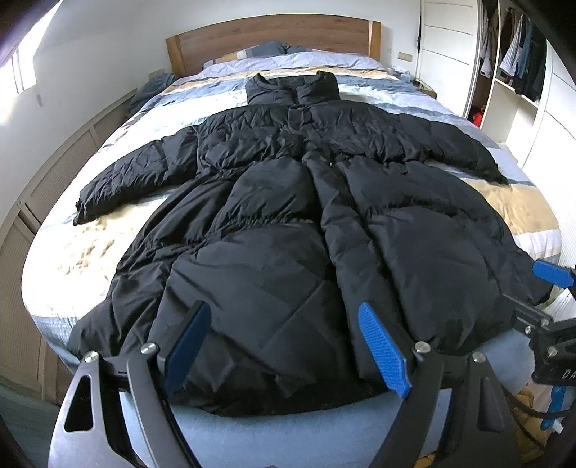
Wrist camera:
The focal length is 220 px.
Find the black puffer coat and give the pixel.
x=288, y=230
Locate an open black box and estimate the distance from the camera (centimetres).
Not in this picture.
camera to point x=159, y=395 distance pls
About 4.7 cm.
Can you tell how far point x=439, y=234 is from the camera?
About 20.0 cm.
